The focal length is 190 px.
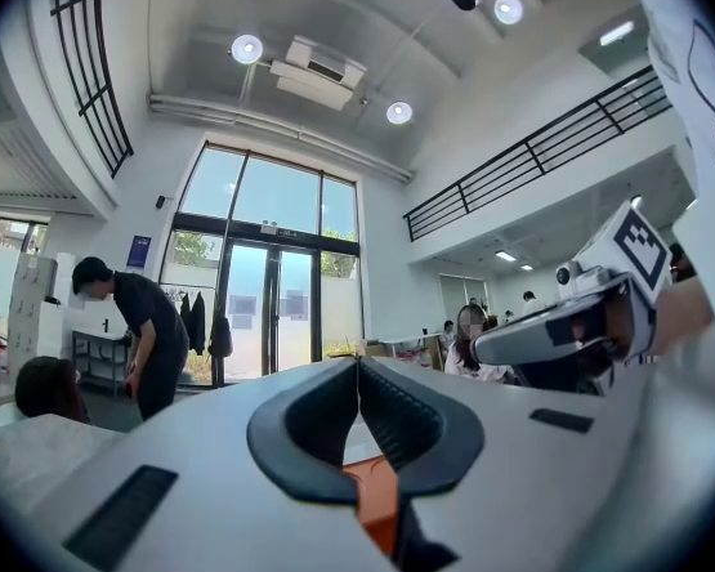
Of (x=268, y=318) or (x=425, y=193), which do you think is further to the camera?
(x=425, y=193)

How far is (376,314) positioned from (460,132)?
14.066 feet

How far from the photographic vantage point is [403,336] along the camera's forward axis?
392.8 centimetres

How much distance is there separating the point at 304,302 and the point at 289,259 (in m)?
0.803

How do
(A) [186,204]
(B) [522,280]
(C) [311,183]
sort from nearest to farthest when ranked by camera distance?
1. (A) [186,204]
2. (C) [311,183]
3. (B) [522,280]

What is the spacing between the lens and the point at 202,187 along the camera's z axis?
2.628 m

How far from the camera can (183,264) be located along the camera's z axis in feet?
7.800

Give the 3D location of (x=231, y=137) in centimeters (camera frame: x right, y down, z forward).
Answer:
(-243.7, -279.4, 268.5)

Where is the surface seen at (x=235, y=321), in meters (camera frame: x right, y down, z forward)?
(-1.886, 0.577, 2.717)

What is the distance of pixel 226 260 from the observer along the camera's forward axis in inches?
107.88

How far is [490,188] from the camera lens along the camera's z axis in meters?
2.874

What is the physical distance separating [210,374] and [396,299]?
11.577 ft

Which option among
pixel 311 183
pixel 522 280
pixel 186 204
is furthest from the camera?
pixel 522 280

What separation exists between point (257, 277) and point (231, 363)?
1.421 meters

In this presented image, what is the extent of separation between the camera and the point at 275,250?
3.199 metres

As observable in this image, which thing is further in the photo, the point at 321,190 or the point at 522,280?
the point at 522,280

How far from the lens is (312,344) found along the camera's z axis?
10.616 ft

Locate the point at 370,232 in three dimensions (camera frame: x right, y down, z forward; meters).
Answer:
(0.271, -1.124, 3.956)

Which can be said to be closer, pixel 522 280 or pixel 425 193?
pixel 425 193

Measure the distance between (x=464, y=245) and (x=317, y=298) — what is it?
293.2cm

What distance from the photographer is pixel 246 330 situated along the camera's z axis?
2.782m

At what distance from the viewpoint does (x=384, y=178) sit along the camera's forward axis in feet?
14.699

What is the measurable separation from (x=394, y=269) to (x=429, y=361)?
1981mm
